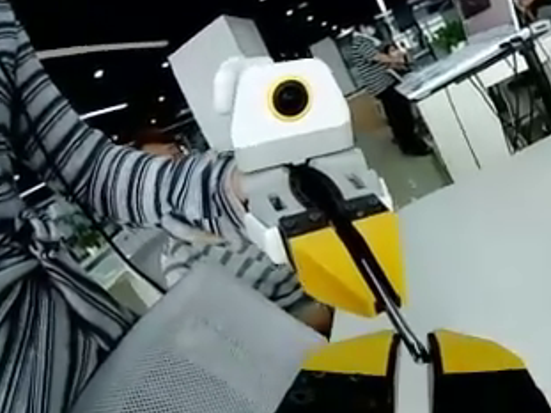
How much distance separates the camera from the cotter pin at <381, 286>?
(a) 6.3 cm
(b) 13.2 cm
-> b
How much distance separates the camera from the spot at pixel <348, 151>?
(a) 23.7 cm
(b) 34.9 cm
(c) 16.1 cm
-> a
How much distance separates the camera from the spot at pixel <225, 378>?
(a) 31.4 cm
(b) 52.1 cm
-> a
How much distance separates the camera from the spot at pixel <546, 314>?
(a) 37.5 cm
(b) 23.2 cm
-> b
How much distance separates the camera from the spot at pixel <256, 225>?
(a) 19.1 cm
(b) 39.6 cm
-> a
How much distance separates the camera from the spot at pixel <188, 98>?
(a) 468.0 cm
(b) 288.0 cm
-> a
